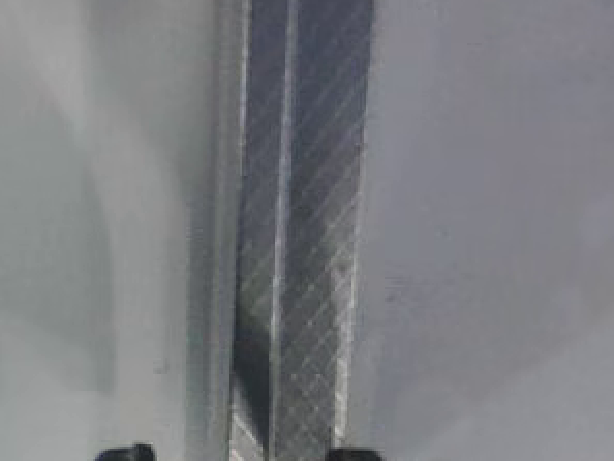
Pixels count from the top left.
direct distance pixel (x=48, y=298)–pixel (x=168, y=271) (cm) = 1.7
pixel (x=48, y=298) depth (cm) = 13.8
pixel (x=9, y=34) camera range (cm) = 12.6
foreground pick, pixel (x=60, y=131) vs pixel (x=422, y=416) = pixel (x=60, y=131)
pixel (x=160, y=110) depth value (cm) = 13.4
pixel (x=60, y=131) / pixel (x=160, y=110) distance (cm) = 1.3
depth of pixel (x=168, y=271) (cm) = 14.1
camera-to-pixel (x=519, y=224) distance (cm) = 15.1
